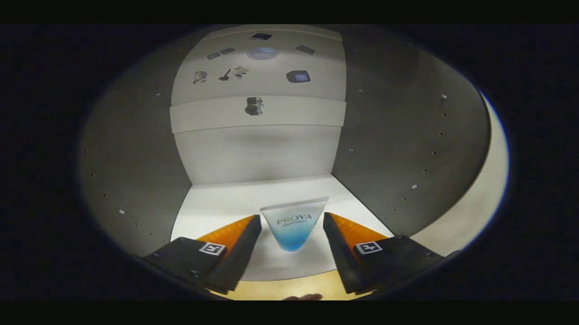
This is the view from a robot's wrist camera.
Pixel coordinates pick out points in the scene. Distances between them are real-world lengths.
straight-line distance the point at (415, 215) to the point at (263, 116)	33 cm
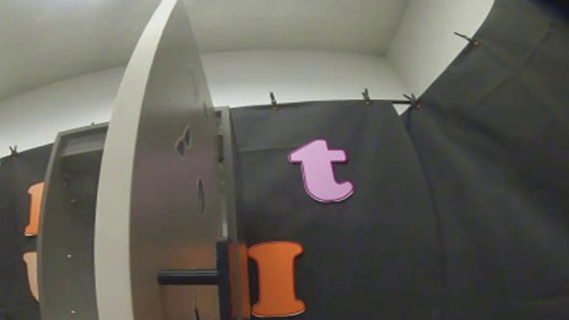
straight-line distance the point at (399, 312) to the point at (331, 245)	38 cm
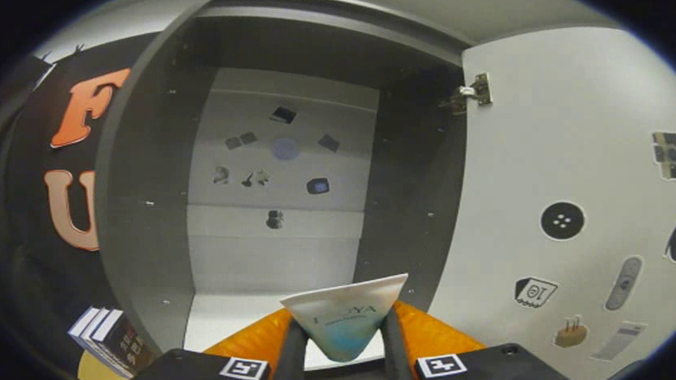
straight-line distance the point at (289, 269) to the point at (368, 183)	27 cm
